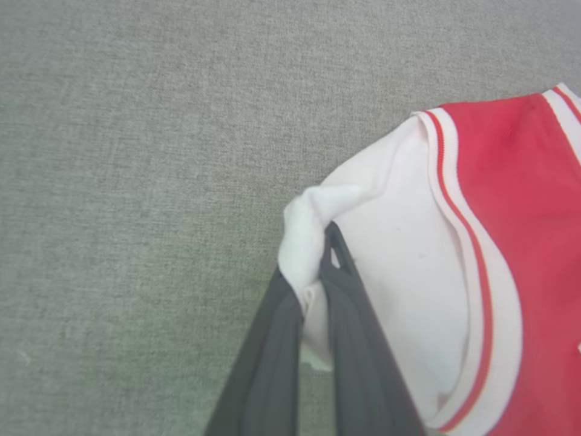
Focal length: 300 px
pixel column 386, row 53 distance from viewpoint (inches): 6.5
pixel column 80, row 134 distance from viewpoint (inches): 5.6
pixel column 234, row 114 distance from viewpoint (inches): 5.8
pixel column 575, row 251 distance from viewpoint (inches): 5.1
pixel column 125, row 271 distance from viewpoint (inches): 5.1
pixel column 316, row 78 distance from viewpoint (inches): 6.1
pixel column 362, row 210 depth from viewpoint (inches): 5.0
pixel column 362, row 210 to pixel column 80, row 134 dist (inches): 5.2
